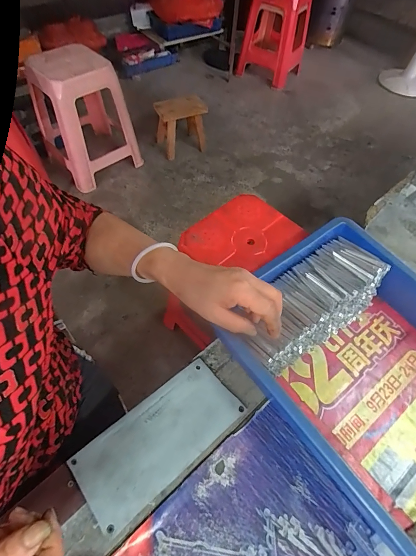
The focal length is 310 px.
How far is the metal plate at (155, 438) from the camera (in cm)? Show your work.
Opposite edges: (87, 503), (218, 379)
Real size ≈ 22.4 cm
Apparent size = √((218 - 87)² + (503 - 379)²) = 180 px
Distance from the camera = focal length × real size / apparent size = 310 × 22.4 / 180 = 38.6 cm
